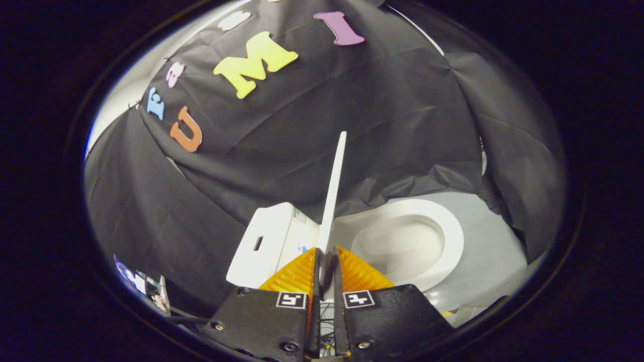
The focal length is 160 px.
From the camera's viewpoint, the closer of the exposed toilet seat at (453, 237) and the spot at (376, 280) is the spot at (376, 280).
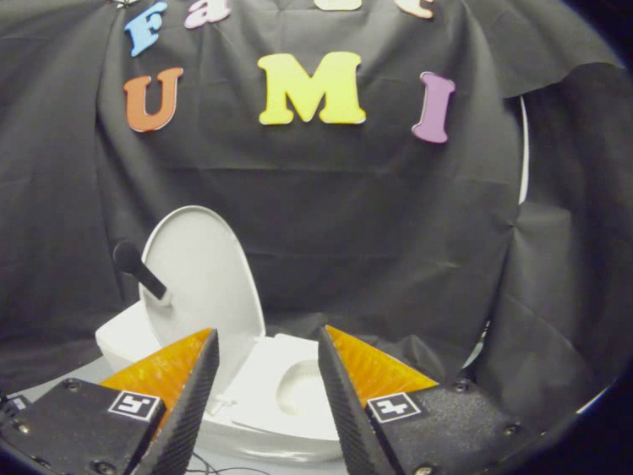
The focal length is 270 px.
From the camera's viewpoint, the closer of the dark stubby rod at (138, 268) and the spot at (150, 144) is the dark stubby rod at (138, 268).
